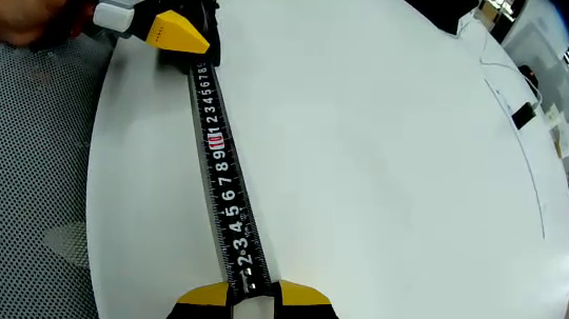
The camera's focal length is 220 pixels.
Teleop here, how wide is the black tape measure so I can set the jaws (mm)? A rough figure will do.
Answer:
The real width of the black tape measure is roughly 23 mm.
